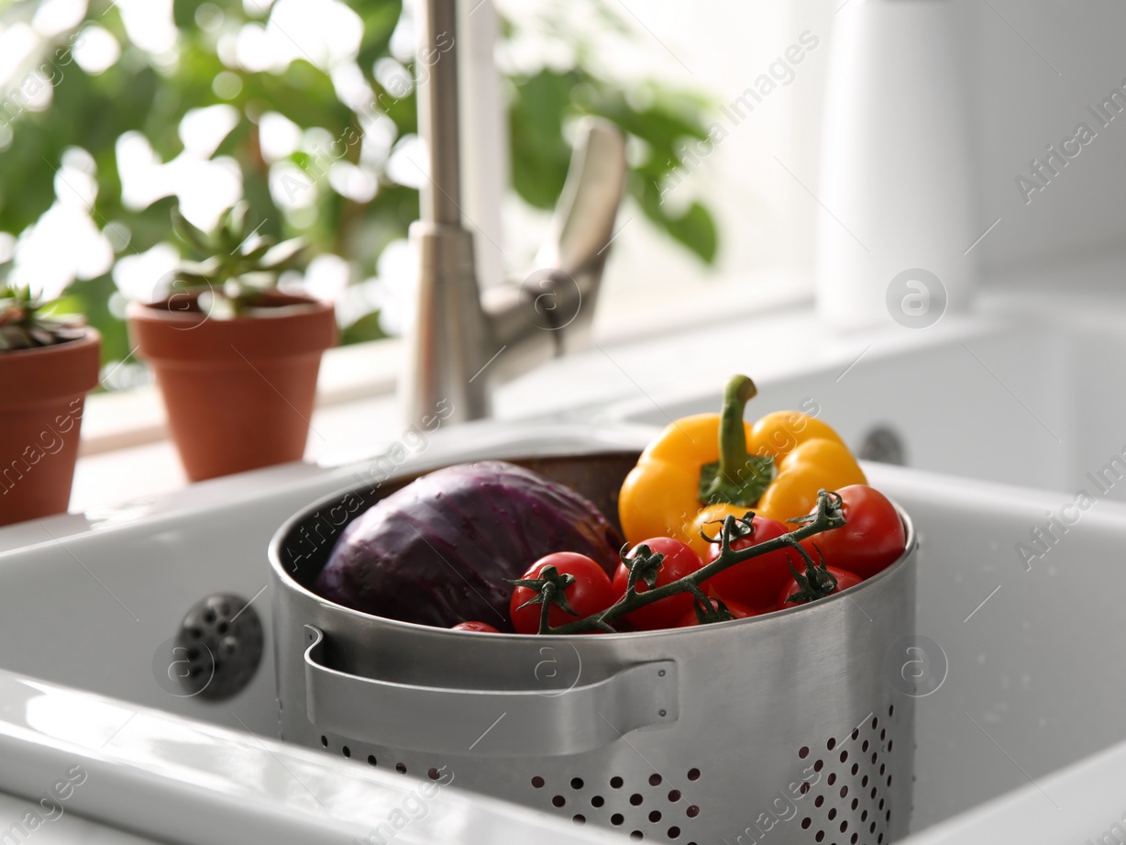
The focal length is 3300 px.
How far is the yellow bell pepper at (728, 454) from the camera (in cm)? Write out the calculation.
Endpoints: (625, 537), (829, 426)
True span ~ 9.0 cm
Apparent span = sqrt((829 - 625)**2 + (537 - 426)**2) = 232 px
Depth = focal length * true span / apparent span = 3300 * 9.0 / 232 = 128.0 cm
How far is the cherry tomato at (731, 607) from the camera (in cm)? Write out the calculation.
Endpoints: (678, 623), (758, 611)
True span ~ 2.9 cm
Apparent span = sqrt((758 - 678)**2 + (623 - 611)**2) = 81 px
Depth = focal length * true span / apparent span = 3300 * 2.9 / 81 = 118.1 cm
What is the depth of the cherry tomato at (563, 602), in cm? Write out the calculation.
Endpoints: (510, 613), (609, 578)
True span ~ 3.7 cm
Apparent span = sqrt((609 - 510)**2 + (613 - 578)**2) = 105 px
Depth = focal length * true span / apparent span = 3300 * 3.7 / 105 = 116.3 cm
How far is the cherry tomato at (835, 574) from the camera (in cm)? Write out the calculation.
Endpoints: (775, 608), (861, 579)
True span ~ 3.3 cm
Apparent span = sqrt((861 - 775)**2 + (608 - 579)**2) = 91 px
Depth = focal length * true span / apparent span = 3300 * 3.3 / 91 = 119.7 cm
